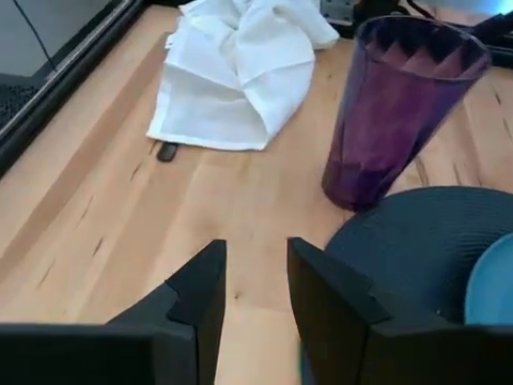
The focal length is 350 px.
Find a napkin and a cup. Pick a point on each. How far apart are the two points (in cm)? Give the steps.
Napkin: pixel (242, 44), depth ~ 43.0 cm
Cup: pixel (420, 63), depth ~ 27.3 cm
Difference in the image plane ~ 15.9 cm
Depth difference = 43.0 - 27.3 = 15.7 cm
Distance = sqrt(difference in the image plane**2 + depth difference**2) = sqrt(15.9**2 + 15.7**2) = 22.3 cm
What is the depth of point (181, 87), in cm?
41.3
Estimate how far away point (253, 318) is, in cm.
27.8
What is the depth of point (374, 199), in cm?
33.2
